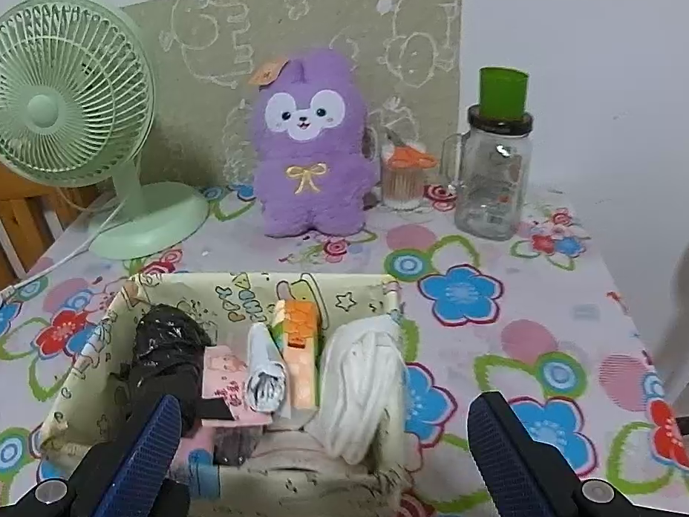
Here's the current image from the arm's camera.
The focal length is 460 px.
object width the purple plush toy at pixel x=312, y=179 = 0.124 m.
approx. length of the white cloth at pixel x=361, y=371 = 0.075 m.
which nearer the pale printed fabric basket at pixel x=304, y=508 or the purple plush toy at pixel x=312, y=179 = The pale printed fabric basket.
